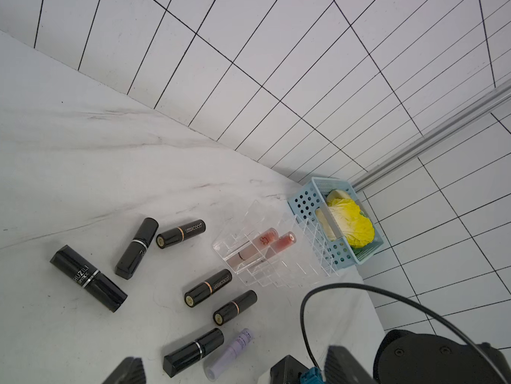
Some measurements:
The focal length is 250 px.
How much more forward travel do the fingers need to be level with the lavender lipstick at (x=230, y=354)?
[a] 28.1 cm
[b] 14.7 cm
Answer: [b] 14.7 cm
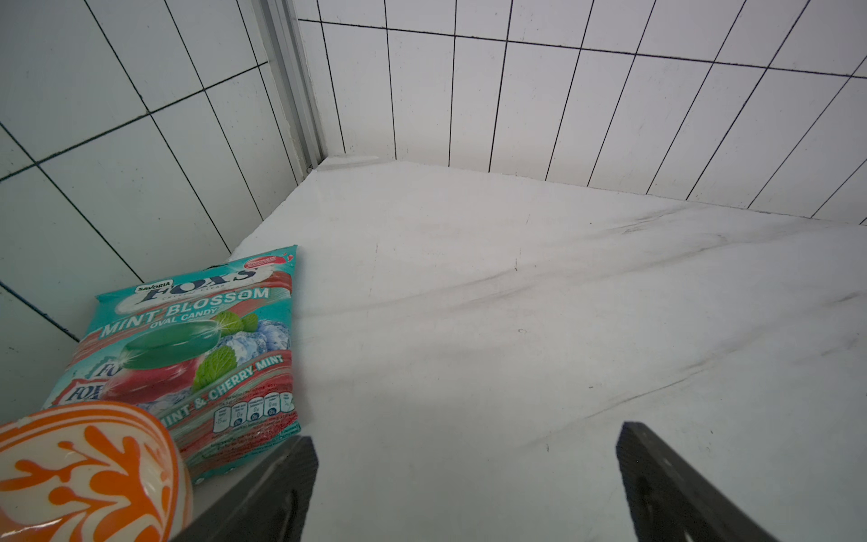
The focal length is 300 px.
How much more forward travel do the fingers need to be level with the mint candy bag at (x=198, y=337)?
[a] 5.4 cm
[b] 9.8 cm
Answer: [b] 9.8 cm
